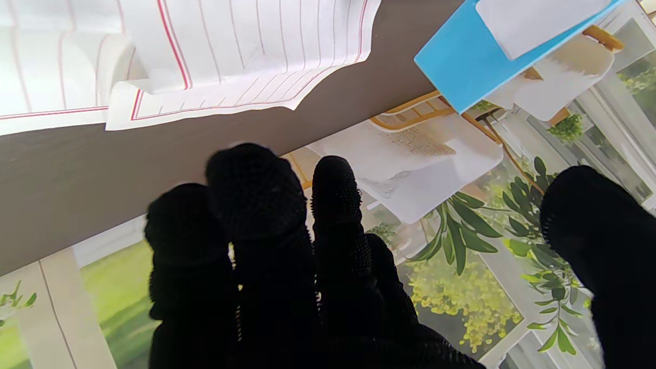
I need to know if the spot at pixel (592, 97) is closer than 10 inches to the camera. Return JSON. -> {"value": false}
Which is further into the scene, the spot at pixel (507, 305) or the spot at pixel (476, 120)? Return JSON. -> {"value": "spot at pixel (476, 120)"}
What is the distance between the camera and the spot at pixel (492, 222) in inches? Return JSON. -> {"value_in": 20.2}
